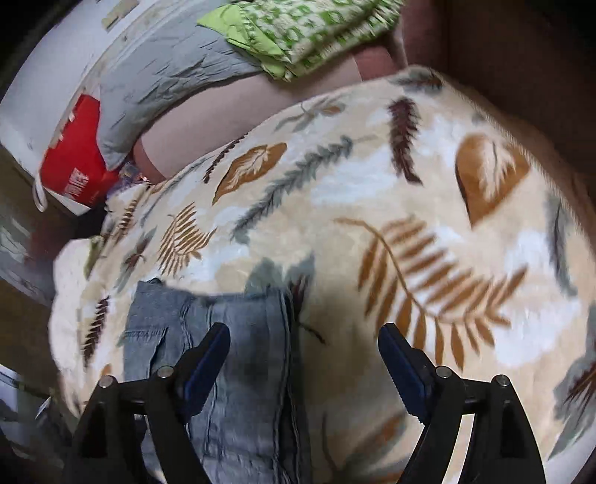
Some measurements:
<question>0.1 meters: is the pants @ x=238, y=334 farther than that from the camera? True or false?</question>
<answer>true</answer>
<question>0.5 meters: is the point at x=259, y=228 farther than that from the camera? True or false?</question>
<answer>false</answer>
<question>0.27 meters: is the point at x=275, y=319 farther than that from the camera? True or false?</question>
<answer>false</answer>
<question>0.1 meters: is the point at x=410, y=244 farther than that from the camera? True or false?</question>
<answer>true</answer>
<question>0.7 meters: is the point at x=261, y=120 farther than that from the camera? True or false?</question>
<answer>false</answer>
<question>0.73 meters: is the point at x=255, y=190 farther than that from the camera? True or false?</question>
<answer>false</answer>
